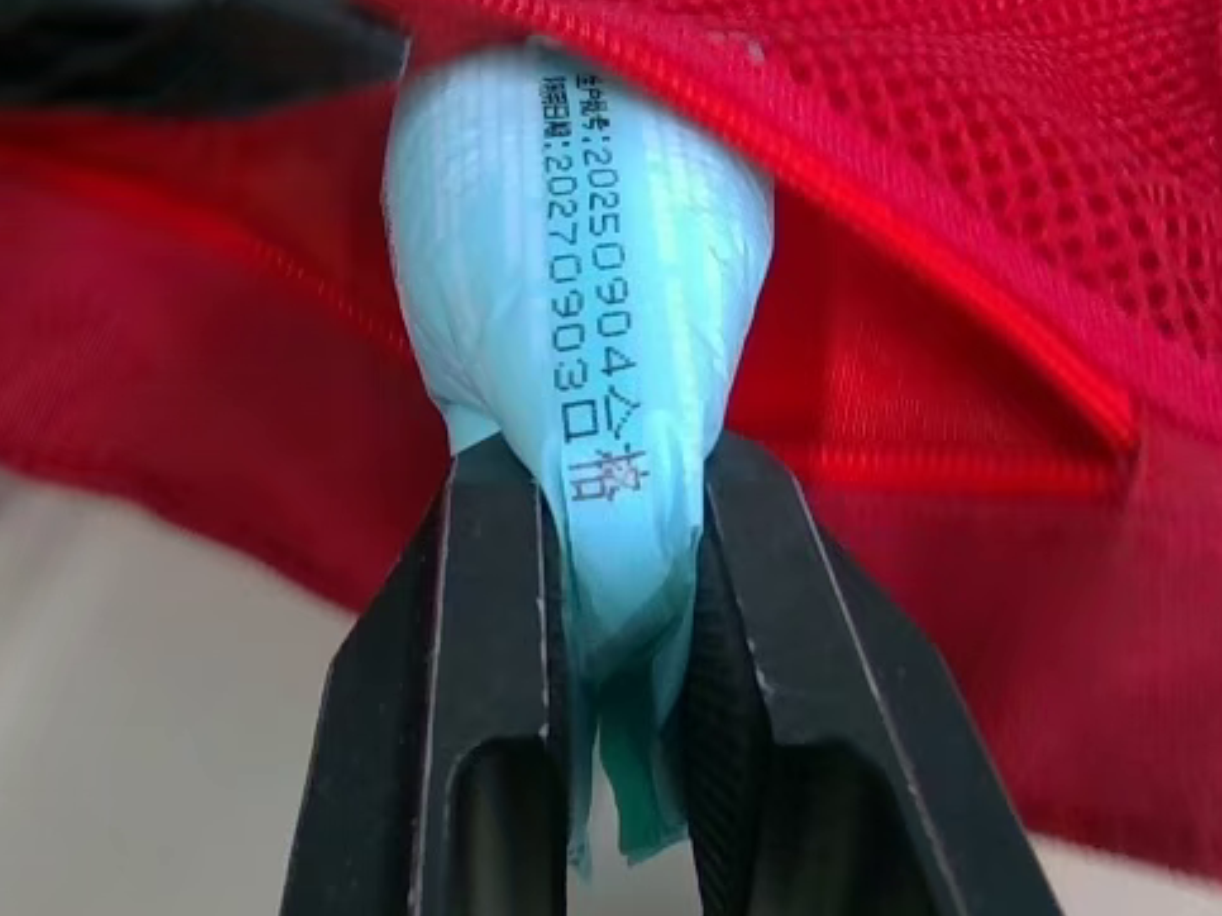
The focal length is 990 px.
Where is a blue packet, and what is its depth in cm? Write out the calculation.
Position in the image: (585, 196)
Opposite edges: (555, 52), (676, 840)
Apparent size = sqrt((676 - 555)^2 + (840 - 52)^2) = 797 px
Actual size ≈ 6.8 cm
Distance from the camera = focal length * actual size / apparent size = 990 * 6.8 / 797 = 8.4 cm
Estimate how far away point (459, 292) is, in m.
0.084
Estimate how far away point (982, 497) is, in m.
0.096
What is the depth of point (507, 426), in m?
0.078
